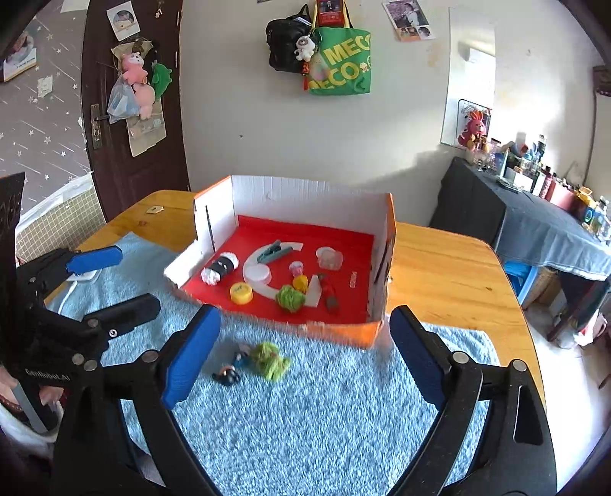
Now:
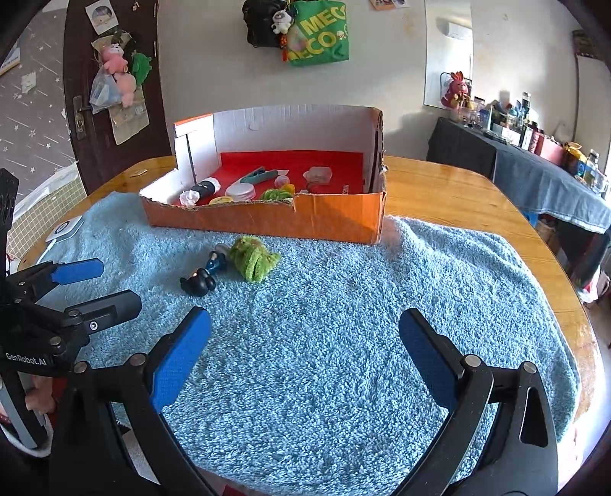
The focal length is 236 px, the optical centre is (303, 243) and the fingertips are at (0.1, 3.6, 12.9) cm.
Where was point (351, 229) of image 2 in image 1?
[351, 339]
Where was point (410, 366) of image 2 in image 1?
[375, 450]
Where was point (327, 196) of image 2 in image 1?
[333, 325]
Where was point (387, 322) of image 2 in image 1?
[364, 420]
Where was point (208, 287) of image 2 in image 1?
[235, 381]
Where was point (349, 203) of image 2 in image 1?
[352, 330]
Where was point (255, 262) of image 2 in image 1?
[273, 371]
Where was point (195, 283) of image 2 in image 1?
[225, 378]
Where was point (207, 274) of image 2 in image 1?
[234, 372]
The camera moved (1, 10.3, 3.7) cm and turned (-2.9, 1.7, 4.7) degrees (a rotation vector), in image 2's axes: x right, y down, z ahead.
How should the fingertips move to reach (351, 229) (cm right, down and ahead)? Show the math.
In image 1: (351, 339)
Lens distortion: too large to triangulate
Depth by eye: about 20.5 cm
Right of the camera = (x - centre x) * depth / focal length = (351 - 303) * 20.5 / 236 = 4.2 cm
Down from the camera = (y - centre y) * depth / focal length = (229 - 243) * 20.5 / 236 = -1.2 cm
Offset = (right, down, depth) - fingertips = (4.2, -1.2, 20.5) - (0.1, 3.6, 12.9) = (4.1, -4.8, 7.6) cm
Between the fingers? no
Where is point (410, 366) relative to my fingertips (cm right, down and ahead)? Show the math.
In image 1: (375, 450)
Lens distortion: too large to triangulate
Depth by eye: about 12.2 cm
Right of the camera: about 6.7 cm
Down from the camera: about 7.7 cm
Offset = (right, down, depth) - fingertips = (6.7, 7.7, 12.2) - (0.1, 3.6, 12.9) = (6.6, 4.1, -0.7) cm
Between the fingers? no
